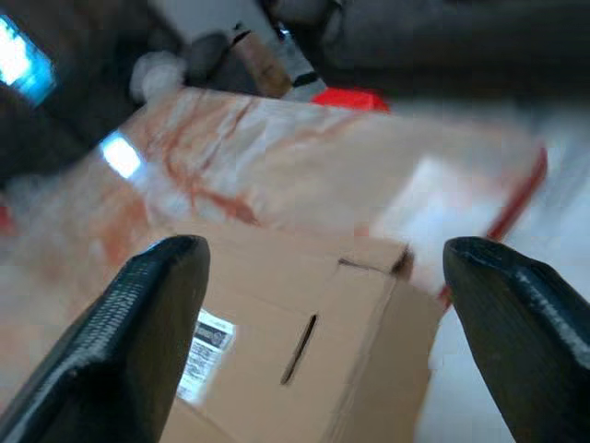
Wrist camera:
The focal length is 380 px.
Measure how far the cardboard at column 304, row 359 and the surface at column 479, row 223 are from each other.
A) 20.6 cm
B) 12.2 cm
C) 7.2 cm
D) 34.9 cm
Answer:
B)
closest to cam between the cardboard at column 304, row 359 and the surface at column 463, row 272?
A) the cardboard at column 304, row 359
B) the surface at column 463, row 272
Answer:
B)
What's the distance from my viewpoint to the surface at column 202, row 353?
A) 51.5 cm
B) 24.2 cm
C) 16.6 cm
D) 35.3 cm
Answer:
B)
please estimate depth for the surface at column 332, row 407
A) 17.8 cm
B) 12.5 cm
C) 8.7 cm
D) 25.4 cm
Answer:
A)
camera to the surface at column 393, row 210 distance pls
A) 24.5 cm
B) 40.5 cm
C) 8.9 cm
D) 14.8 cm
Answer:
A)
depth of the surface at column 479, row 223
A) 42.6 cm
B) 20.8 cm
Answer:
B)
